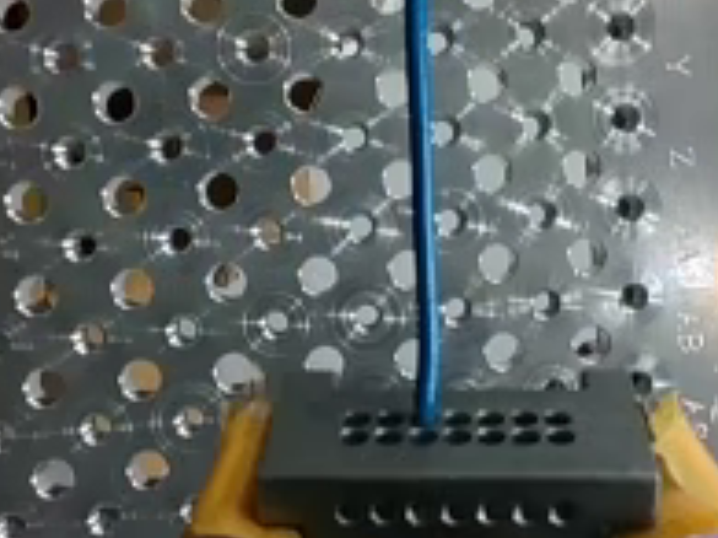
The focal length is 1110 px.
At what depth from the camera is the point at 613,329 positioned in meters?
0.247

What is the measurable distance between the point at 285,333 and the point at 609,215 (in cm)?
7.7

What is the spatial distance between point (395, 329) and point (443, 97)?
0.172ft

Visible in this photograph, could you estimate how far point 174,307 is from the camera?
24.5 centimetres

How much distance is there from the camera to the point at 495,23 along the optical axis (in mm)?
242

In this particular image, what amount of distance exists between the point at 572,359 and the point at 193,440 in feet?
0.283

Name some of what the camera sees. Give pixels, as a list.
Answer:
- black connector (458,451)

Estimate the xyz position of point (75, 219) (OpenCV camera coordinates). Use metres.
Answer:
(-0.061, -0.011, 0.244)

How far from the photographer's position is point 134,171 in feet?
0.799

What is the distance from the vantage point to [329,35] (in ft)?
0.794

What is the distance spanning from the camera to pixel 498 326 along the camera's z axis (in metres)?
0.246

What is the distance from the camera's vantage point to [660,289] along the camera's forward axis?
24.6 cm

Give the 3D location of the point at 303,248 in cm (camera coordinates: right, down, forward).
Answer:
(-1.2, -0.4, 24.5)

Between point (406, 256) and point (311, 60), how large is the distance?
47 mm

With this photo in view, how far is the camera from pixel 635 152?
0.802ft
